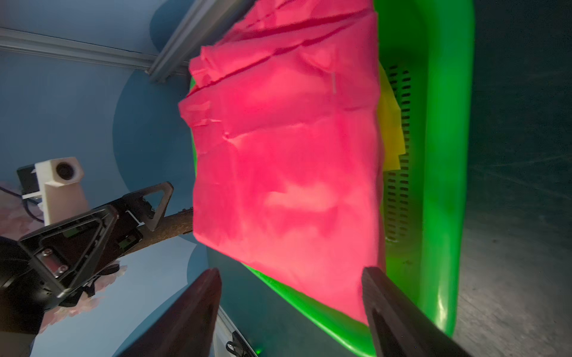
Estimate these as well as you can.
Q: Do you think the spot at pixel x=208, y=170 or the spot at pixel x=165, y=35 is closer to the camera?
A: The spot at pixel x=208, y=170.
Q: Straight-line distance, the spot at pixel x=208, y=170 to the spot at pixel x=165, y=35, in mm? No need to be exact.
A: About 422 millimeters.
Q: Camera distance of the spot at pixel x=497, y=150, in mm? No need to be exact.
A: About 152 millimeters.
